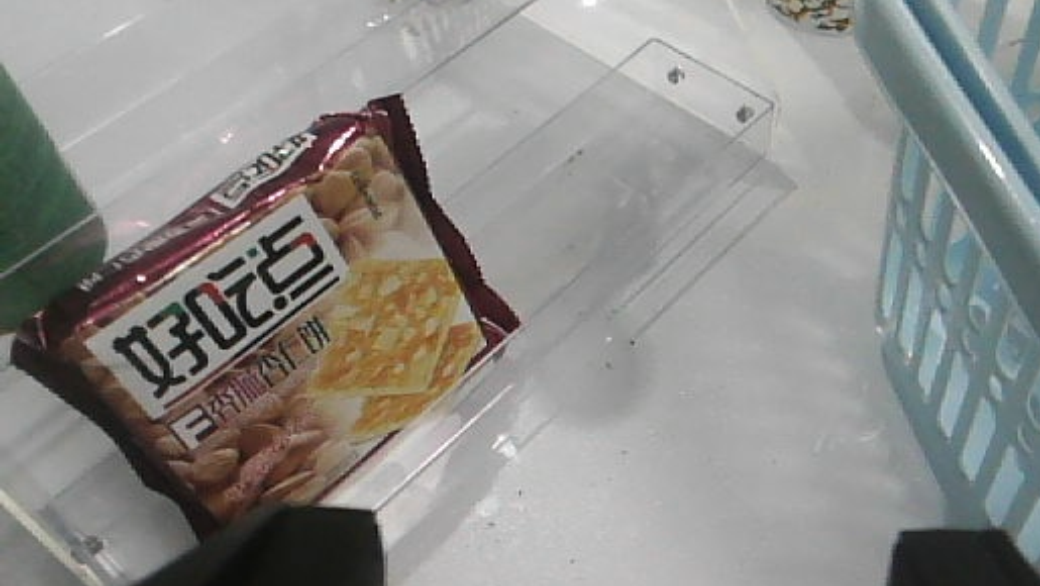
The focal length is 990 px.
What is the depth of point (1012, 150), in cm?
24.6
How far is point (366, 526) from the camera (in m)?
0.11
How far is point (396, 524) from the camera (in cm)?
39.3
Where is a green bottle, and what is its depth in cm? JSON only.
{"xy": [51, 229], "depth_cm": 31.1}
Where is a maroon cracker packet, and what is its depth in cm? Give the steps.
Location: (249, 350)
Edges: (120, 445), (445, 216)
Size in pixels = √((445 - 120)² + (445 - 216)²) = 398 px
Actual size ≈ 13.6 cm
Distance from the camera = focal length · actual size / size in pixels = 990 · 13.6 / 398 = 33.8 cm
